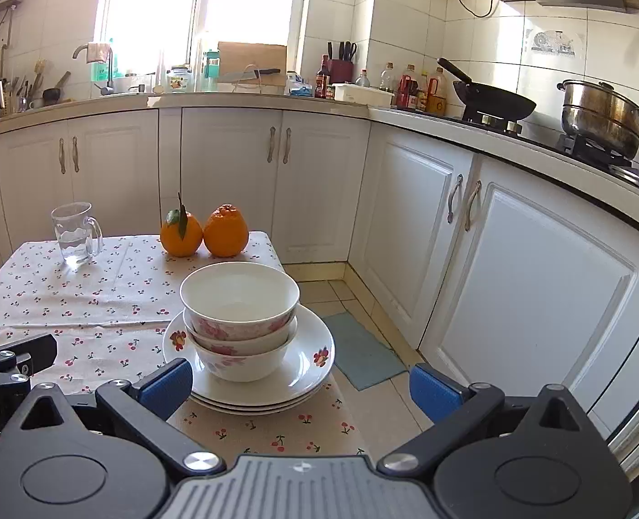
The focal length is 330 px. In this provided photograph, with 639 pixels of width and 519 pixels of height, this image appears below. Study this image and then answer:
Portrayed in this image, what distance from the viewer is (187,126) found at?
3.674ft

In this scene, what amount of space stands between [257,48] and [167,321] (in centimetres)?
154.1

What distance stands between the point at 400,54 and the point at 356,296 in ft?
4.040

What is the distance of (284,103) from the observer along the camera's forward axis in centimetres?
116.2

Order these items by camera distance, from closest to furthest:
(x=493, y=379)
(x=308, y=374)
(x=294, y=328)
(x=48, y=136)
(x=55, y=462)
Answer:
(x=55, y=462), (x=294, y=328), (x=308, y=374), (x=493, y=379), (x=48, y=136)

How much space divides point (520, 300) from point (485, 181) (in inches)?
12.43

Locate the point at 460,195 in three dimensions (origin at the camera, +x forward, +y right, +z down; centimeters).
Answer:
(87.0, 39.0, -18.1)

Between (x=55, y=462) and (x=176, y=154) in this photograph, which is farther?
(x=176, y=154)

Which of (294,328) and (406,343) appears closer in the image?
(294,328)

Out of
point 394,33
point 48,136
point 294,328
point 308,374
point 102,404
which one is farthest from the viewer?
point 394,33

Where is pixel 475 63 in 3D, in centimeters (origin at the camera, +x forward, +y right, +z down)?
(130.3, 75.4, -95.2)

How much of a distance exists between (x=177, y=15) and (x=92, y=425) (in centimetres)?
195.7

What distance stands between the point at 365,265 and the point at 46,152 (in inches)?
55.95

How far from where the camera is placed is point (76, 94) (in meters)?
1.227

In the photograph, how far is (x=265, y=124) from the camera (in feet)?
3.987

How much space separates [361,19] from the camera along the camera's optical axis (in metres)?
1.420

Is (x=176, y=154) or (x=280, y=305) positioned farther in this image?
(x=176, y=154)

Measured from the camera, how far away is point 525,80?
3.444 ft

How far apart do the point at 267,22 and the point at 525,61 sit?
1.286 meters

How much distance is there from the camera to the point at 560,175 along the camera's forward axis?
53.2cm

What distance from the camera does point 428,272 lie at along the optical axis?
3.394 ft

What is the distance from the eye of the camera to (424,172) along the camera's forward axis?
40.48 inches

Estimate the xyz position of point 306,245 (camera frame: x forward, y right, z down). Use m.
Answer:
(1.522, -0.060, -0.062)
